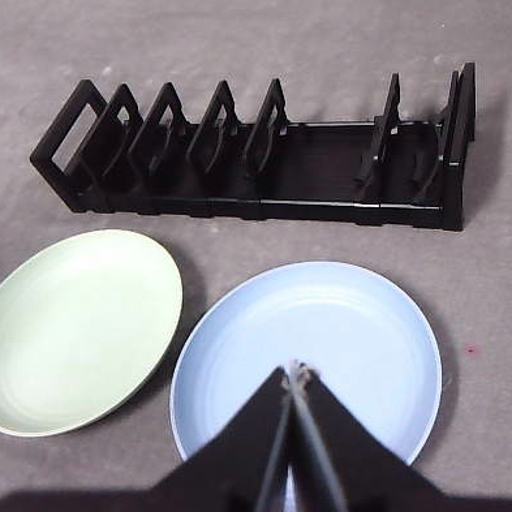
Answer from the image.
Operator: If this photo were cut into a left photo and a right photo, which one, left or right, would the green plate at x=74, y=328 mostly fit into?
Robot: left
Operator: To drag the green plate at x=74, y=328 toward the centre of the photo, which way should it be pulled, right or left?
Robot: right
